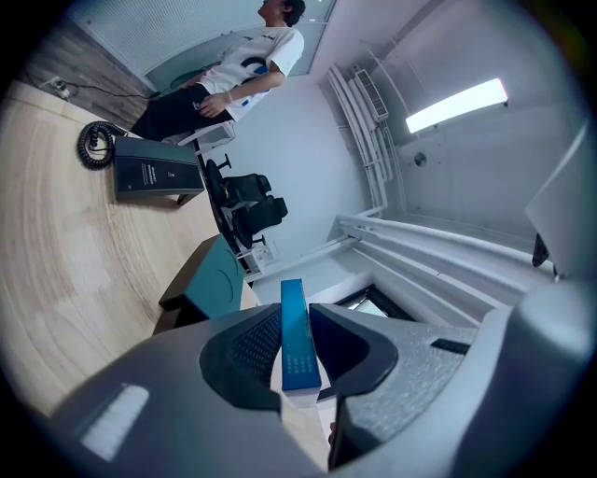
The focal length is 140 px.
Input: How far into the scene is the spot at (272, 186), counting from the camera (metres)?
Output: Approximately 2.349 metres.
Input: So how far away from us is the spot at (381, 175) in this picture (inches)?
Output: It's 82.8 inches away.
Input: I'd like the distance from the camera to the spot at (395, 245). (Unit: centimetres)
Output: I'd say 133.4 centimetres.
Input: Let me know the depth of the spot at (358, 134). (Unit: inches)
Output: That's 80.9 inches.
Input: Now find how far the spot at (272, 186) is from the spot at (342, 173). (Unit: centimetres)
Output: Looks like 136.6 centimetres.
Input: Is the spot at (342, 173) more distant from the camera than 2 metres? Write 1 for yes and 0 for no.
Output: 1
